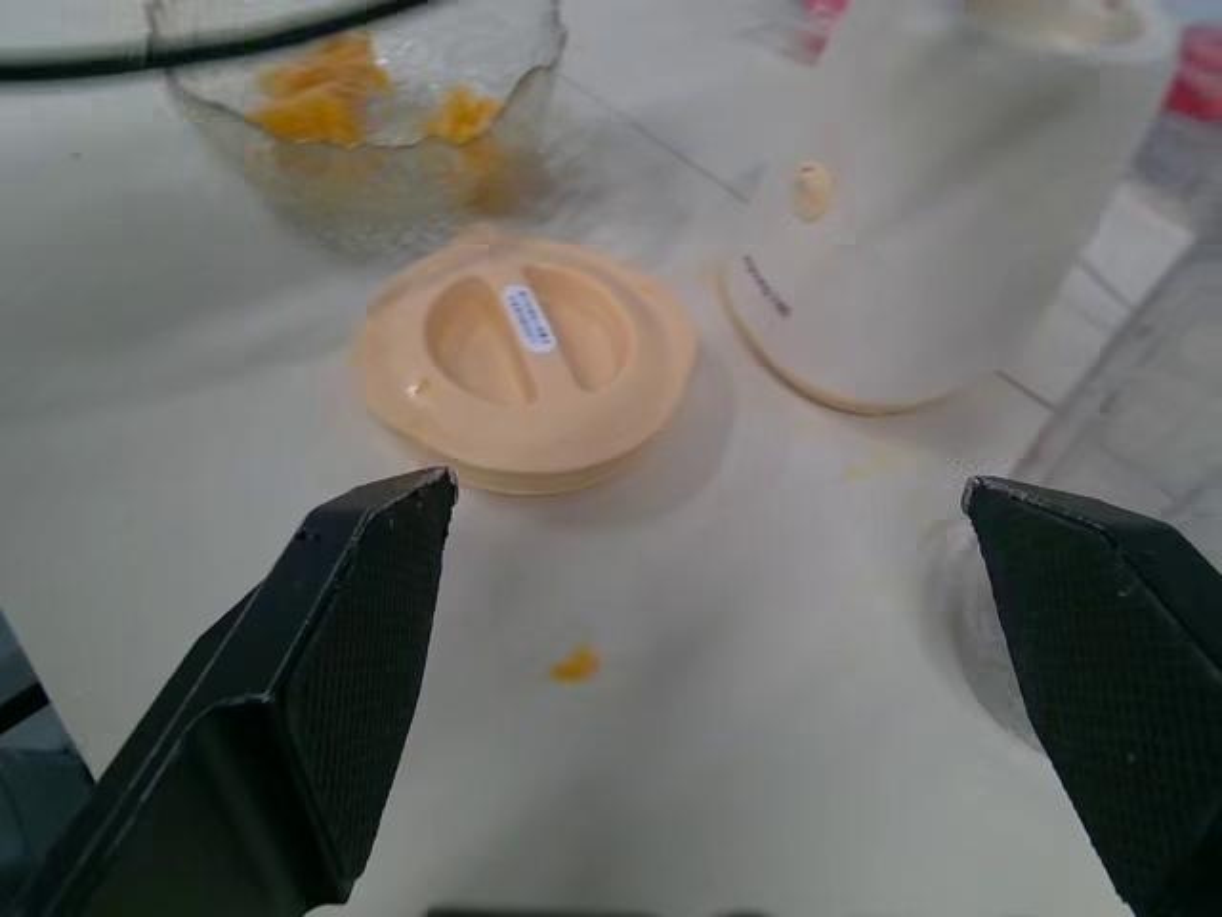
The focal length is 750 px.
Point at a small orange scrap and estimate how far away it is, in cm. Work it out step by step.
Pixel: (571, 663)
Edge pixels: (550, 664), (598, 664)
Apparent span = 598 - 550 = 48 px
Real span ~ 1.6 cm
Distance = focal length * real span / apparent span = 750 * 1.6 / 48 = 25.0 cm
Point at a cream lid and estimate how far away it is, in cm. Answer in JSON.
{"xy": [527, 362], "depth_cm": 29.5}
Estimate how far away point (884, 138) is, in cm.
24.9
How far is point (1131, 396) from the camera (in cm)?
17.1
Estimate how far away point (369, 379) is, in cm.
28.5
